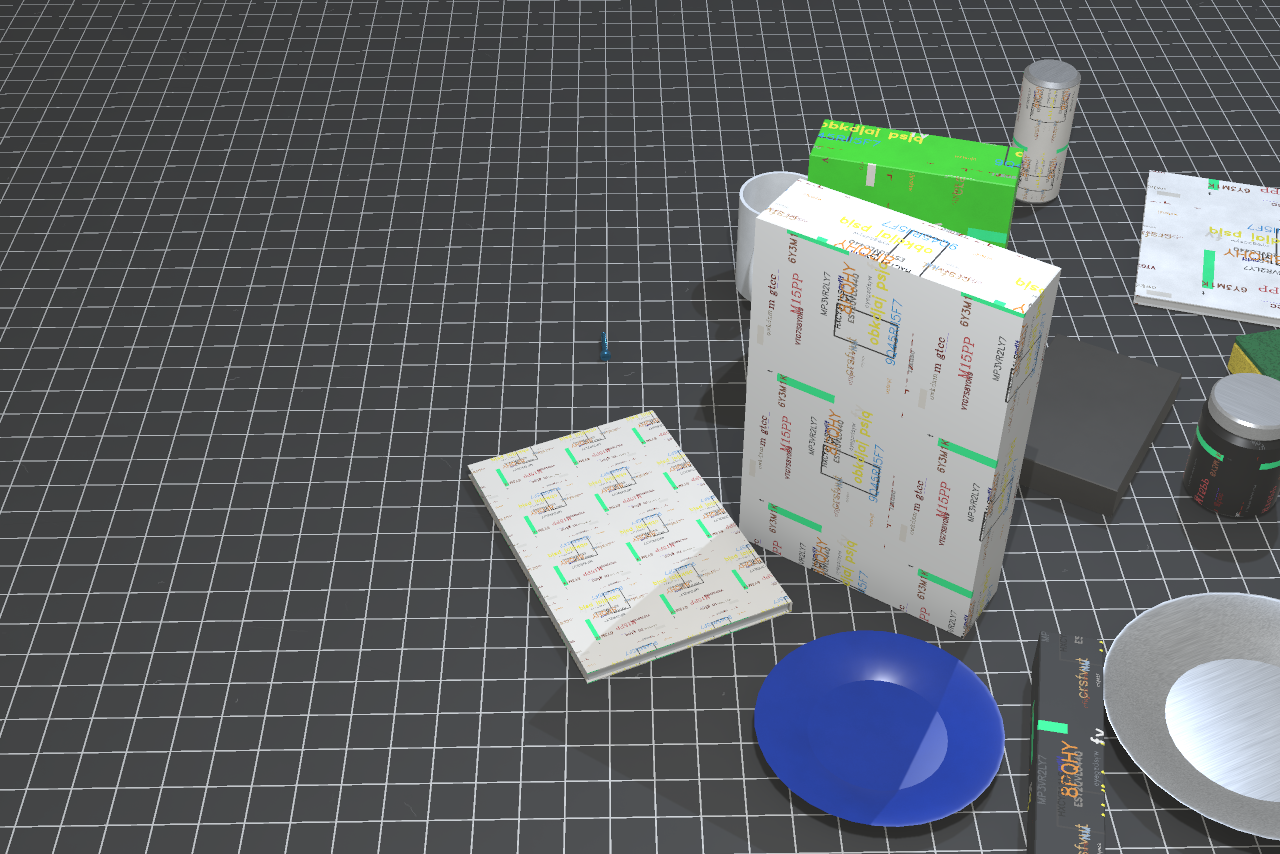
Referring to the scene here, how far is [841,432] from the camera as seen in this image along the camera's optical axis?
1.17 metres

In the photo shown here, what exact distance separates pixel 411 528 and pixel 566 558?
13.1 centimetres

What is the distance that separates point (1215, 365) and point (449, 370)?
2.185ft

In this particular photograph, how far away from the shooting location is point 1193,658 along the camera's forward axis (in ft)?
3.92

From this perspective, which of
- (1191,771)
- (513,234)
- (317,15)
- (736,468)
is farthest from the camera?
(317,15)

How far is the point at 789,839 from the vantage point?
1085 millimetres

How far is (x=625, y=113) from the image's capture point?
1.78 m

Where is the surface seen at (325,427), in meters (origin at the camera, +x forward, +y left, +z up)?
(1.394, 0.262, 0.000)

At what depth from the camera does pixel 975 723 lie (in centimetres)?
114.3

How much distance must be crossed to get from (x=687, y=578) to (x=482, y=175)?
60.6 cm

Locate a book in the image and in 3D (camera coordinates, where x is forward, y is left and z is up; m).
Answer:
(626, 545), at (1.273, 0.010, -0.090)

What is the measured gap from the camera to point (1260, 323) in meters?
1.50

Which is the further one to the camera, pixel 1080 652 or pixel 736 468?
pixel 736 468

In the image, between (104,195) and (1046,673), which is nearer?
(1046,673)

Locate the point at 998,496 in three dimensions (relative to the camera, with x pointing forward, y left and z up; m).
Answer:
(1.144, -0.245, -0.047)

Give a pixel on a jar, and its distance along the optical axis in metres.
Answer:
[1237, 447], 1.265 metres

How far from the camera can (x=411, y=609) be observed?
123.8 cm

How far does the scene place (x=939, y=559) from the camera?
3.885 feet

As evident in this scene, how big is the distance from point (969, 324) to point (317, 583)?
0.53 meters
